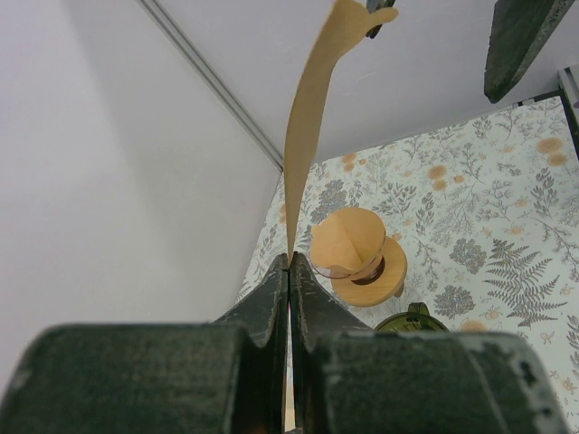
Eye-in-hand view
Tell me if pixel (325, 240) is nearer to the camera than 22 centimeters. no
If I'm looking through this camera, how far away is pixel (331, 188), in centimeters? approx. 92.4 centimeters
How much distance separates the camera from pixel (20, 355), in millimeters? approx. 512 millimeters
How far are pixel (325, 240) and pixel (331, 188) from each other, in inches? approx. 16.7 inches
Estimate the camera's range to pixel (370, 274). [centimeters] approx. 50.7 centimeters
